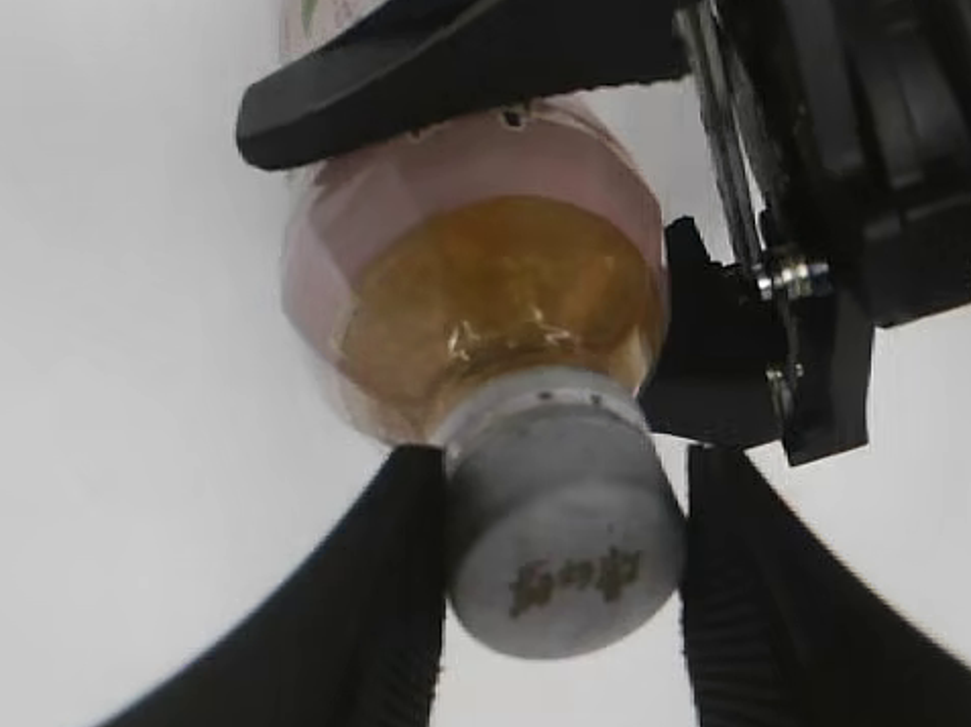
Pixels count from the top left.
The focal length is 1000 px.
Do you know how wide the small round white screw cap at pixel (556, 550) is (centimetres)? 2.6 cm wide.
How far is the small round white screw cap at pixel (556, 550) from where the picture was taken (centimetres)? Roughly 10.9 cm.
